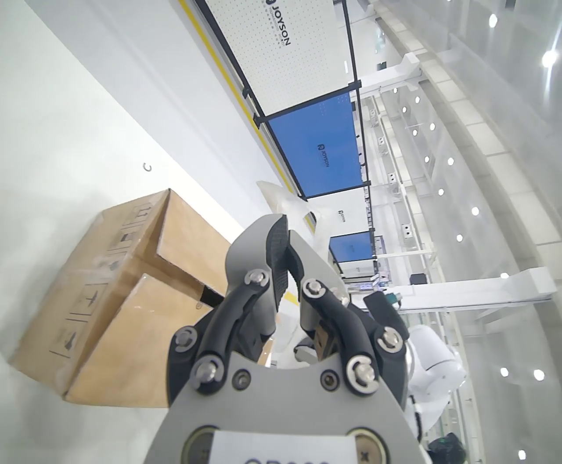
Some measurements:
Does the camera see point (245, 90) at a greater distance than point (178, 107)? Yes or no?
yes
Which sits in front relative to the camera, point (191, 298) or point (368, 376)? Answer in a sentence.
Between point (191, 298) and point (368, 376), the one closer to the camera is point (368, 376).
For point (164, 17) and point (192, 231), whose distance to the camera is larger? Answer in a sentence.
Given point (164, 17) and point (192, 231), the farther one from the lens is point (164, 17).
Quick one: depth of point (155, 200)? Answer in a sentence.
From the look of it, point (155, 200) is 0.274m from the camera.
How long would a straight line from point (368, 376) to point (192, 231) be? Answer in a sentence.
A straight line from point (368, 376) to point (192, 231) would be 0.275m long.
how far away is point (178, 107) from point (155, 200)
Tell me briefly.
Point (155, 200) and point (178, 107) are 1.423m apart.
